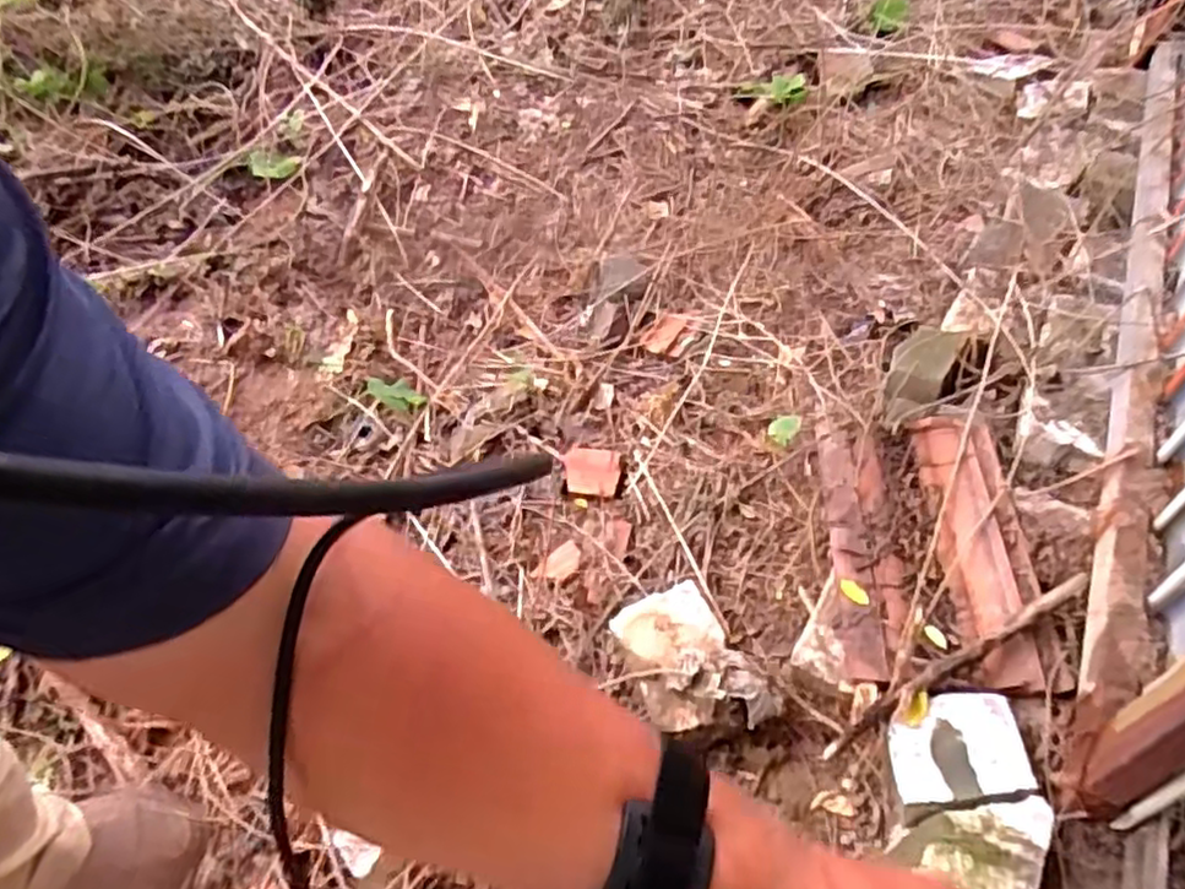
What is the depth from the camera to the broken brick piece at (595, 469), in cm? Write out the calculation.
Edges: (563, 473), (622, 473)
Physical span across the view: about 8.7 cm
Apparent span = 622 - 563 = 59 px
Focal length: about 790 px
Distance from the camera = focal length * physical span / apparent span = 790 * 8.7 / 59 = 116.5 cm
